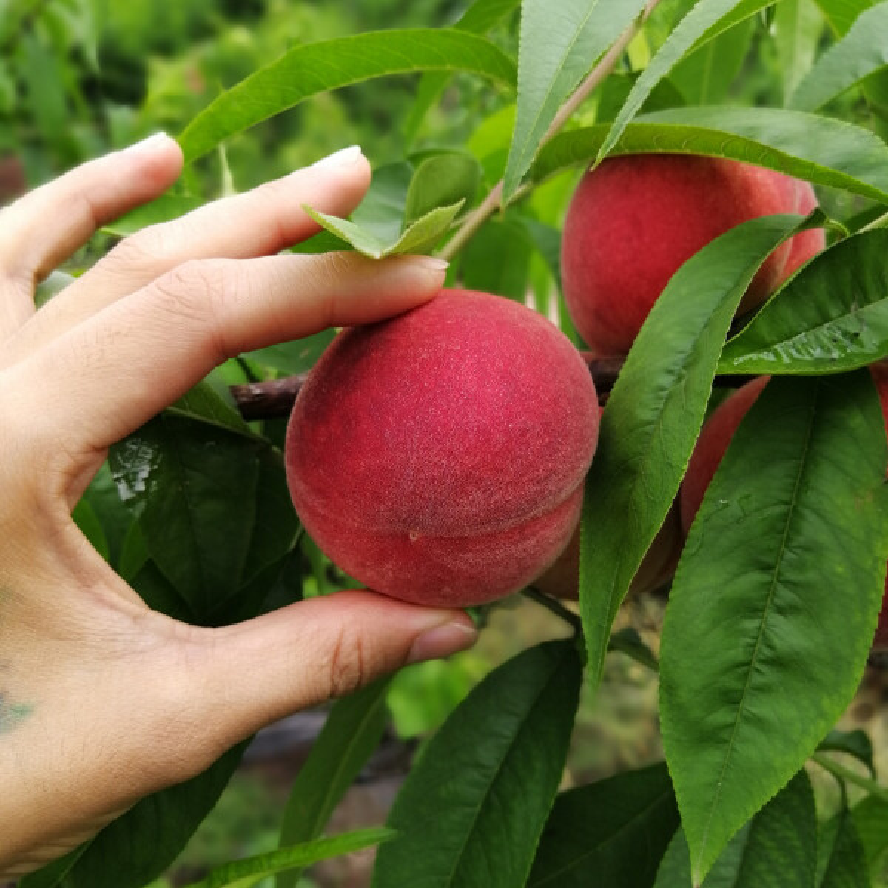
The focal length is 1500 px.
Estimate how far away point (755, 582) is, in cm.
31.0
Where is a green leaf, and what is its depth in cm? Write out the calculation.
Location: (660, 421)
Edges: (589, 674), (740, 225)
Span in pixels = sqrt((740 - 589)^2 + (674 - 225)^2) = 474 px
Physical span: about 10.0 cm
Distance from the camera = focal length * physical span / span in pixels = 1500 * 10.0 / 474 = 31.6 cm
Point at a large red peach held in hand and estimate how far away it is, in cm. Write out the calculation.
Location: (446, 450)
Edges: (333, 560), (561, 335)
Span in pixels = sqrt((561 - 333)^2 + (560 - 335)^2) = 320 px
Physical span: about 7.0 cm
Distance from the camera = focal length * physical span / span in pixels = 1500 * 7.0 / 320 = 32.8 cm
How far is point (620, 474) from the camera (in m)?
0.320
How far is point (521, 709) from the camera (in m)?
0.390
